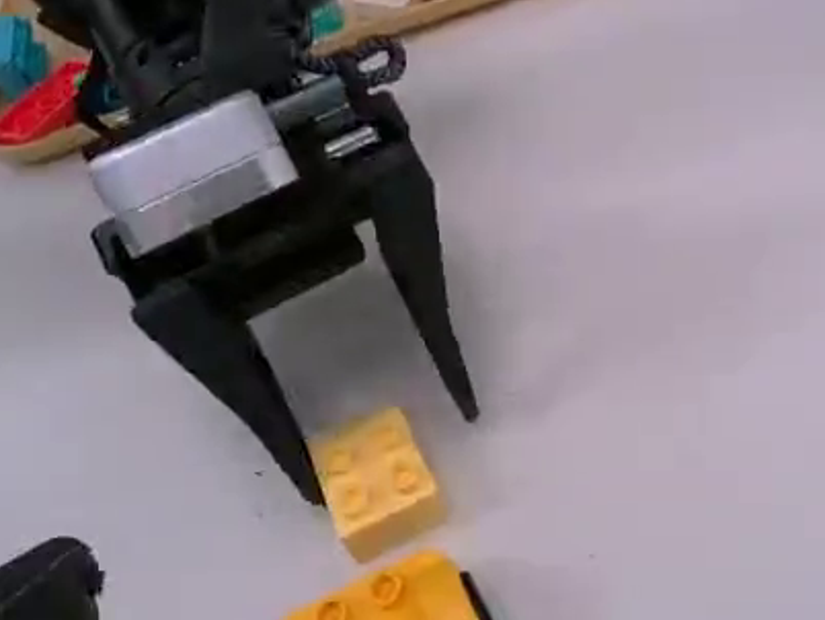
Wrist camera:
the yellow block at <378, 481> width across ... 3.1 centimetres.
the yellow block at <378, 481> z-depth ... 24.5 centimetres.
